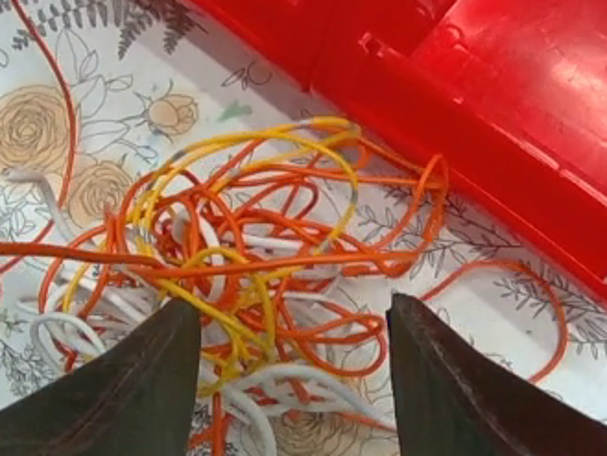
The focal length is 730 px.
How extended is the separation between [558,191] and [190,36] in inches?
5.83

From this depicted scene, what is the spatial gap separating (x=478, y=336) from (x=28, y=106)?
18.5 cm

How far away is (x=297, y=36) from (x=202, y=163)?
62 millimetres

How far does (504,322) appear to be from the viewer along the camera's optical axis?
229 millimetres

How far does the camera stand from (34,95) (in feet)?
0.903

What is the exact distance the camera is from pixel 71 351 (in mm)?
249

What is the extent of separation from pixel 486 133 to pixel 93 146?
0.144m

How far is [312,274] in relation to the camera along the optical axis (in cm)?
23.7

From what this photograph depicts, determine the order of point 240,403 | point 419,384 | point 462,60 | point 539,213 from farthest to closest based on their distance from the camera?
point 462,60 > point 240,403 > point 539,213 > point 419,384

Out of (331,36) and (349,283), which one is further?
(349,283)

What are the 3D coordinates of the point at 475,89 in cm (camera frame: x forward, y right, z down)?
(24.6, 5.8, -4.7)

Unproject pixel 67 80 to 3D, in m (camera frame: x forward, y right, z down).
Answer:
(0.275, -0.090, -0.056)

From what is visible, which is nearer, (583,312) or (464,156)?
(464,156)

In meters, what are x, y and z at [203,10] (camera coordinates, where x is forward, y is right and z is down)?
(0.237, -0.033, -0.072)

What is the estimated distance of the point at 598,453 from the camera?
2.81 inches

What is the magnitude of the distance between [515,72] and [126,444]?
7.85 inches

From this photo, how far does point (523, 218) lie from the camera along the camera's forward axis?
20.3cm

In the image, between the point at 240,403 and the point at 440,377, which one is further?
the point at 240,403

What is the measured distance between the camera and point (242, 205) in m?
0.242

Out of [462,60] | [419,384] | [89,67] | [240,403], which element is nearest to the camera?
[419,384]

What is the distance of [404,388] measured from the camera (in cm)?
12.6

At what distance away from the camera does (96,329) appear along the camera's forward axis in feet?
0.810

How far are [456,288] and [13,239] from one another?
158 mm
